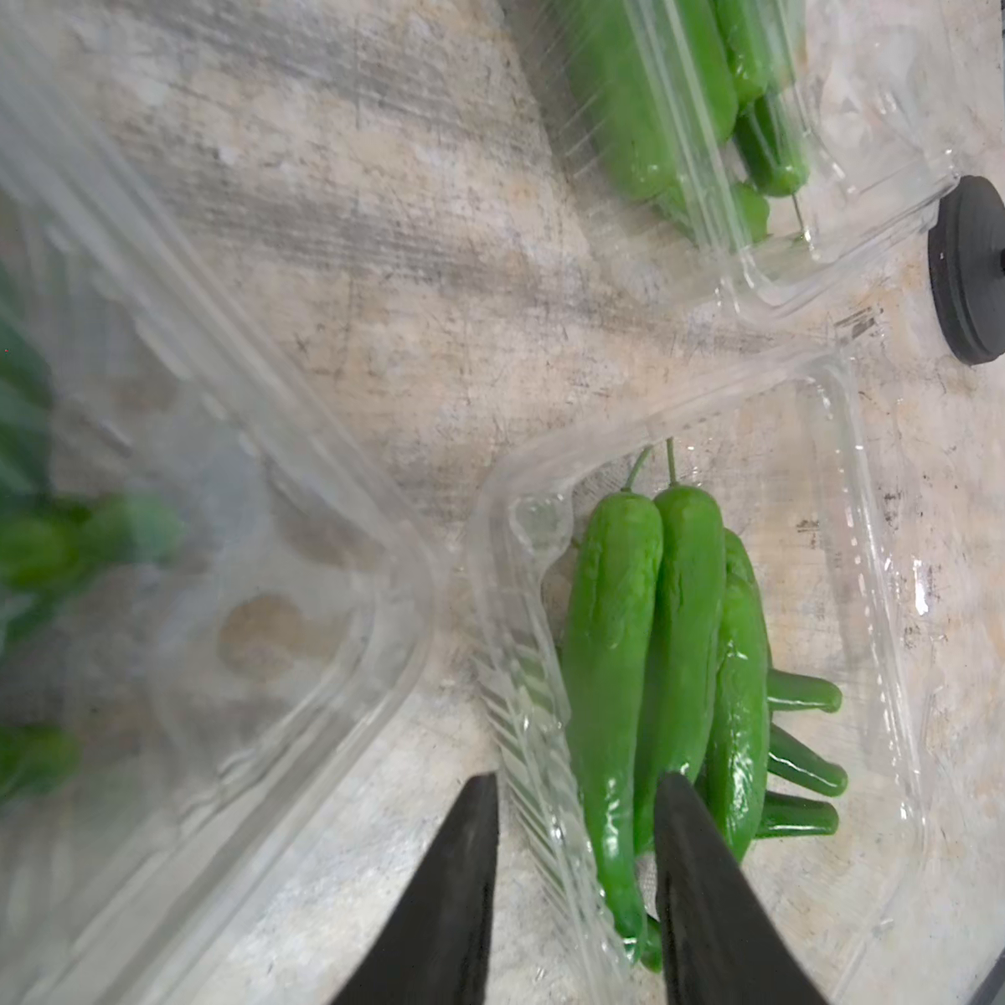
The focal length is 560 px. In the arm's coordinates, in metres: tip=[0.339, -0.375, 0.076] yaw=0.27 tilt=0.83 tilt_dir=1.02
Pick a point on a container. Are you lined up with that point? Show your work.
Container: at (77, 727)
Spot straight below the gripper: (428, 715)
Gap right in the image ≈ -0.068 m
Gap up in the image ≈ 0.010 m (as if seen from straight overhead; perspective puts the point's pixel below the landing spot)
Image right, in the arm's axes = (cos(yaw), sin(yaw)) = (cos(0.27), sin(0.27)) = (0.964, 0.267)
Image up, in the arm's axes = (-sin(yaw), cos(yaw)) = (-0.267, 0.964)
Move = gap right × image right + gap up × image up = -0.068 × (0.964, 0.267) + 0.010 × (-0.267, 0.964) = (-0.068, -0.009) m
New position = tip + move = (0.339, -0.375) + (-0.068, -0.009) = (0.271, -0.384) m
Distance to move = √((-0.068)² + (-0.009)²) = 0.069 m
Lined up (within 0.02 m)? 0.069 ≥ 0.02, so no
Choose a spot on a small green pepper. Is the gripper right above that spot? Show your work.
Small green pepper: at (797, 762)
Spot straight below the gripper: (428, 715)
Gap right in the image ≈ 0.099 m
Gap up in the image ≈ -0.021 m
Image right, in the arm's axes = (cos(yaw), sin(yaw)) = (cos(0.27), sin(0.27)) = (0.964, 0.267)
Image up, in the arm's axes = (-sin(yaw), cos(yaw)) = (-0.267, 0.964)
Move = gap right × image right + gap up × image up = 0.099 × (0.964, 0.267) + (-0.021) × (-0.267, 0.964) = (0.101, 0.006) m
New position = tip + move = (0.339, -0.375) + (0.101, 0.006) = (0.440, -0.369) m
Distance to move = √(0.101² + 0.006²) = 0.101 m
Lined up (within 0.02 m)? 0.101 ≥ 0.02, so no
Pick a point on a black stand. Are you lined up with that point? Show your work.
Black stand: at (981, 263)
Spot straight below the gripper: (428, 715)
Gap right in the image ≈ 0.344 m
Gap up in the image ≈ 0.197 m
Image right, in the arm's axes = (cos(yaw), sin(yaw)) = (cos(0.27), sin(0.27)) = (0.964, 0.267)
Image up, in the arm's axes = (-sin(yaw), cos(yaw)) = (-0.267, 0.964)
Move = gap right × image right + gap up × image up = 0.344 × (0.964, 0.267) + 0.197 × (-0.267, 0.964) = (0.279, 0.282) m
New position = tip + move = (0.339, -0.375) + (0.279, 0.282) = (0.618, -0.093) m
Distance to move = √(0.279² + 0.282²) = 0.397 m
Lined up (within 0.02 m)? 0.397 ≥ 0.02, so no
